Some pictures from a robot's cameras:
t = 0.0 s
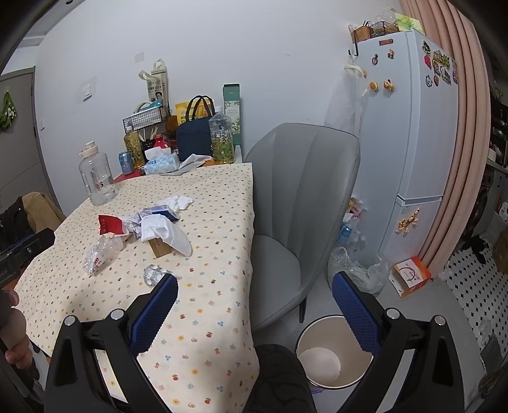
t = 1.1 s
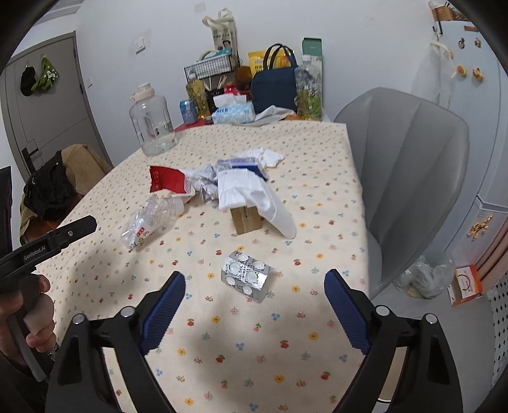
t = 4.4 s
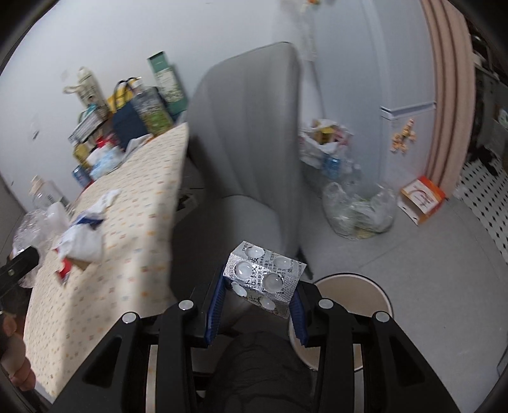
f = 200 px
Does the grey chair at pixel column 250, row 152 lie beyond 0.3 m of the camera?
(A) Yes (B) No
A
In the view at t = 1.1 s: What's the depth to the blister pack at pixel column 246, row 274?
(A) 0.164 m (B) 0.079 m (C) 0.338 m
A
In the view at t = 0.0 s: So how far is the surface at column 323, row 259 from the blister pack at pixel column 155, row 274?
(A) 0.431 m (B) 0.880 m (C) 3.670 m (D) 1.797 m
A
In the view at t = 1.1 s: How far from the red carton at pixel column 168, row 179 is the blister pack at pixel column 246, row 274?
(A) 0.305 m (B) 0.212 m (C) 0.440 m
B
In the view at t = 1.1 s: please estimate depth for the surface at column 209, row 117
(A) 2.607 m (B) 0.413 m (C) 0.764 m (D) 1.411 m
C
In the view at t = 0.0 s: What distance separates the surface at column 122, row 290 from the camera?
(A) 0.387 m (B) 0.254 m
B
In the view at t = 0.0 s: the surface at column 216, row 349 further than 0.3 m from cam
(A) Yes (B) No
B
